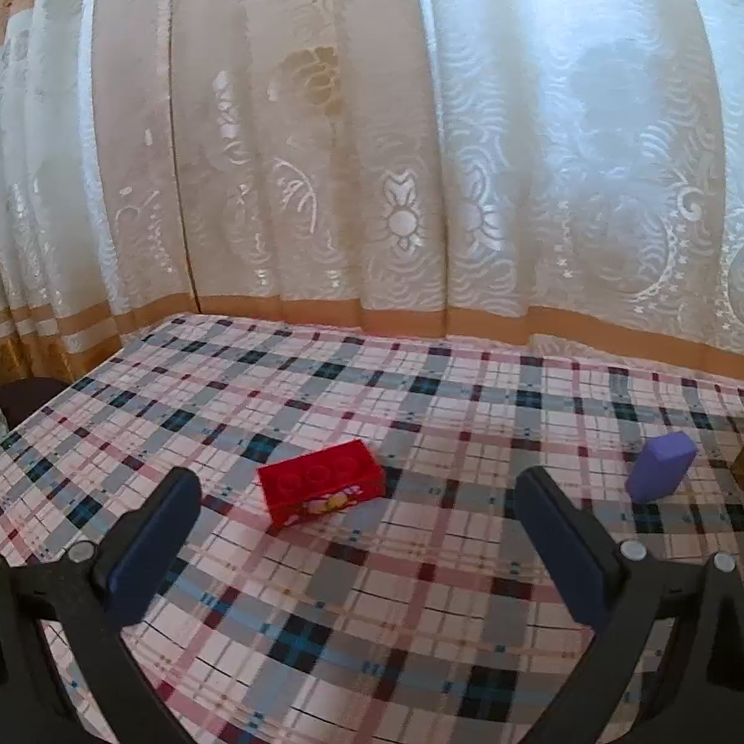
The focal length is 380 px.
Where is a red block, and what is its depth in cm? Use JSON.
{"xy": [321, 487], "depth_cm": 18.9}
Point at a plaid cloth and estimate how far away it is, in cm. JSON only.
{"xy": [368, 590], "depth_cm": 15.4}
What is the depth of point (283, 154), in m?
0.325
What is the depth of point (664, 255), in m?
0.242
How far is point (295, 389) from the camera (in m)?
0.305
